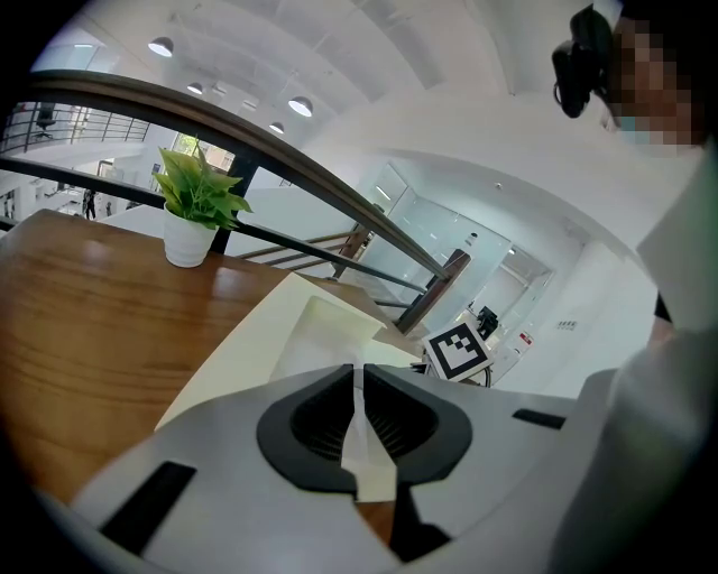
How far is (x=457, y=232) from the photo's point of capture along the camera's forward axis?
320.1 centimetres

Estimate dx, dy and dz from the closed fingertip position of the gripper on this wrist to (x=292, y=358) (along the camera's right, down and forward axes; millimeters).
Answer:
(-110, 61, 132)

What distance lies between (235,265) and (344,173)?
3.408 metres

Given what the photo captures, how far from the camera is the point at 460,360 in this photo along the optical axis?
0.538 feet

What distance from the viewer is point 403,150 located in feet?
6.569

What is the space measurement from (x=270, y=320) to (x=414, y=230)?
4112 mm

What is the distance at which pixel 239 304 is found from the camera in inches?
10.28

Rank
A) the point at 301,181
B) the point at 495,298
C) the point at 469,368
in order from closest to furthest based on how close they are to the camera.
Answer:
the point at 469,368 → the point at 301,181 → the point at 495,298

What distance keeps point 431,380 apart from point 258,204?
206.2cm

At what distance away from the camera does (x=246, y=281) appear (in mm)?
318

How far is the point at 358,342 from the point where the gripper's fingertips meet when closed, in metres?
0.270

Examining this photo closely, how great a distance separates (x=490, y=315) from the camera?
3280 mm

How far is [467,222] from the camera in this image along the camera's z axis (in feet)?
10.133

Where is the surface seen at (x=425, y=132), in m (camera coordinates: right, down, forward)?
(0.917, -2.059, 1.744)

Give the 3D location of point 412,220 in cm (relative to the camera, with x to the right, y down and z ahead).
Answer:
(132.2, -157.1, 387.6)

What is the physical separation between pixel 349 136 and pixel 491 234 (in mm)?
3397

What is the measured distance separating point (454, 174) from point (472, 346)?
3985 mm

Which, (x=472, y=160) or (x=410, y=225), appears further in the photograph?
(x=410, y=225)

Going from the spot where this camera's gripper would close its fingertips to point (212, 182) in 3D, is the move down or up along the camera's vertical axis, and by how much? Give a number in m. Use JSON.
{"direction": "up", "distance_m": 0.202}

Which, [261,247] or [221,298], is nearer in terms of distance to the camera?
[221,298]

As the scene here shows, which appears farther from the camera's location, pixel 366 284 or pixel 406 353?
pixel 366 284

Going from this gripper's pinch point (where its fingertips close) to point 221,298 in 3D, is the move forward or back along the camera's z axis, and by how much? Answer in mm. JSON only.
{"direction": "forward", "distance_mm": 134}

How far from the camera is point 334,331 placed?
1.169ft

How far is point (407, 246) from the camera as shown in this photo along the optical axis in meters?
0.792

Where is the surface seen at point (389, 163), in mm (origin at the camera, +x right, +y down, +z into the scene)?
(669, -2557, 3082)

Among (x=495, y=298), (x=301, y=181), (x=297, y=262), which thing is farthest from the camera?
(x=495, y=298)

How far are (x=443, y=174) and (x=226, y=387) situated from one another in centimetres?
429.5
